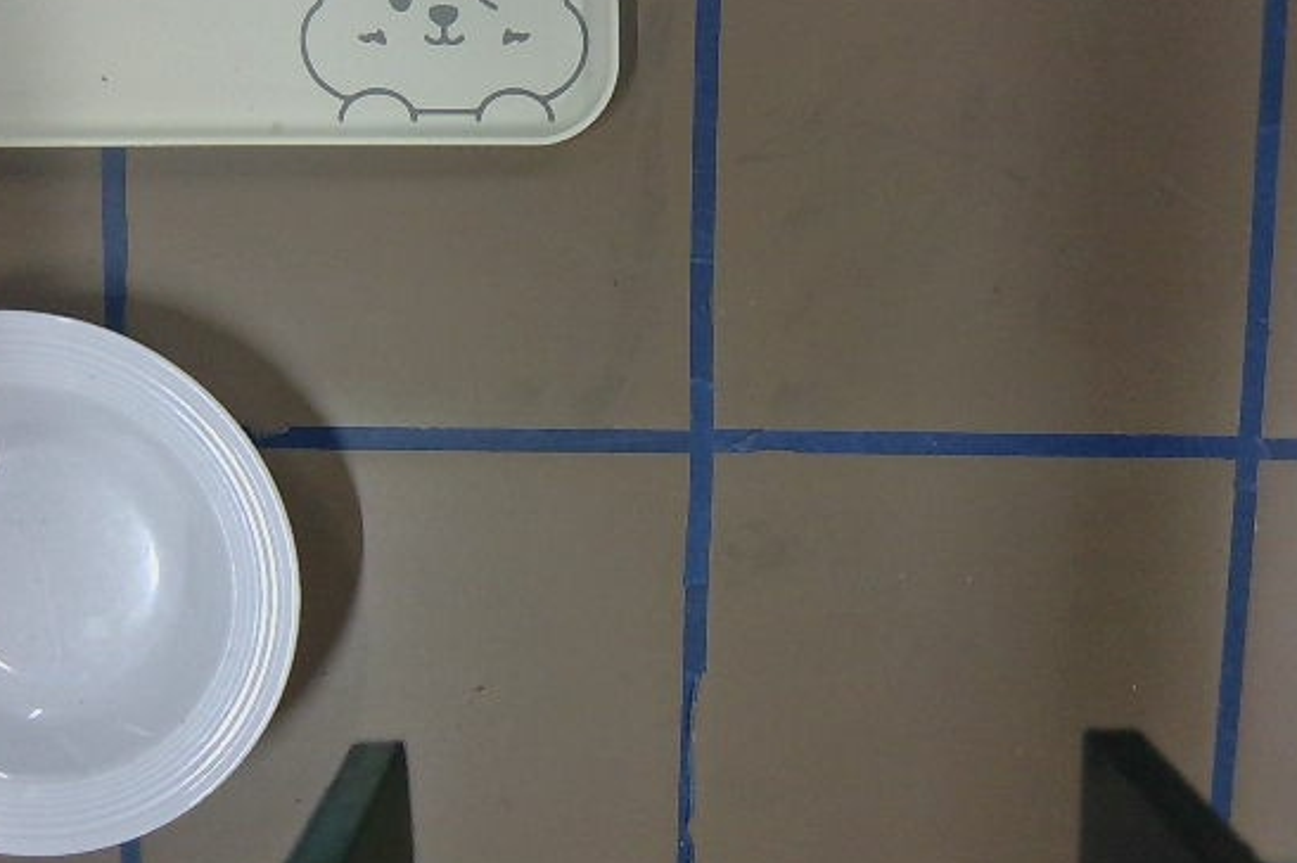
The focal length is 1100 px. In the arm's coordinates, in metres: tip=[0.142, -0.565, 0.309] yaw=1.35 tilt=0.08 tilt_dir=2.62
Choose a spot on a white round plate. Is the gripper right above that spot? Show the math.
White round plate: at (96, 570)
Going straight down, the gripper lands at: (670, 474)
Error right in the picture ≈ -0.243 m
Error up in the picture ≈ -0.034 m
Picture right, in the arm's axes = (cos(yaw), sin(yaw)) = (cos(1.35), sin(1.35)) = (0.219, 0.976)
Picture up, in the arm's axes = (-sin(yaw), cos(yaw)) = (-0.976, 0.219)
Move = error right × picture right + error up × picture up = -0.243 × (0.219, 0.976) + (-0.034) × (-0.976, 0.219) = (-0.020, -0.245) m
Goal = tip + move = (0.142, -0.565) + (-0.020, -0.245) = (0.122, -0.810) m
Length of the move = √((-0.020)² + (-0.245)²) = 0.246 m
Lined up (within 0.02 m)? 0.246 ≥ 0.02, so no
